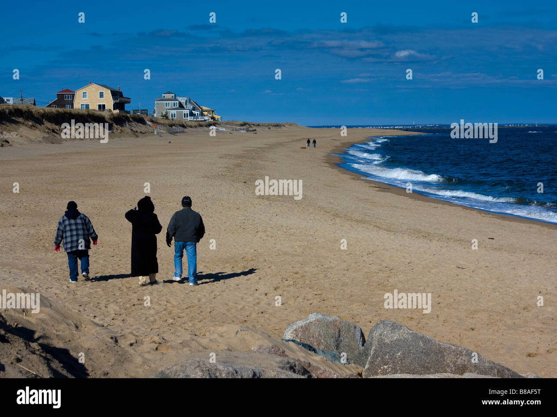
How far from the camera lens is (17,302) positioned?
602 centimetres

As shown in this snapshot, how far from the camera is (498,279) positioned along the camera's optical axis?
35.4ft

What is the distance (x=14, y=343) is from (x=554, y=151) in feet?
254

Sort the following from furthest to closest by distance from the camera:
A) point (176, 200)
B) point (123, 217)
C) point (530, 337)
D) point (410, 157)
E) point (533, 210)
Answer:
point (410, 157) > point (533, 210) > point (176, 200) > point (123, 217) > point (530, 337)

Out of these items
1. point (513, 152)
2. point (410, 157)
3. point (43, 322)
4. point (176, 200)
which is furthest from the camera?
point (513, 152)

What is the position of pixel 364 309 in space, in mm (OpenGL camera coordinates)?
(1577, -1854, -8835)

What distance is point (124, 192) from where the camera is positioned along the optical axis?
19.7 m

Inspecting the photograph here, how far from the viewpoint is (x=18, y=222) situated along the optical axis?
14.3 metres

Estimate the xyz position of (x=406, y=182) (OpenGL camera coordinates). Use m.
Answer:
(8.67, 1.76, -32.65)

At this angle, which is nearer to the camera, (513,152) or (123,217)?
(123,217)

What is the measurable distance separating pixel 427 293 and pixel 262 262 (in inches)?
150

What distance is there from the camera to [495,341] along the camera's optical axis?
25.4 feet

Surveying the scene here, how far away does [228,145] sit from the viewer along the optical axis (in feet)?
184

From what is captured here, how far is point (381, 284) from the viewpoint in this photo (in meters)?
10.2

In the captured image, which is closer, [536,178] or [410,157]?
[536,178]

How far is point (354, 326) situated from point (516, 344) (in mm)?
2796

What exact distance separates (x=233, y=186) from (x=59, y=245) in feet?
43.2

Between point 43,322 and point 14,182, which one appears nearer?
point 43,322

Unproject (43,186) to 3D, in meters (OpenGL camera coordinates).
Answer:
(-9.96, 0.92, -20.47)

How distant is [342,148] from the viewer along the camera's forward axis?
65308 mm

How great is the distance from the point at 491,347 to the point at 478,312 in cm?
148

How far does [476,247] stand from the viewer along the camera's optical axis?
539 inches

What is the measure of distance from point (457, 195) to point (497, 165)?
21.9 m
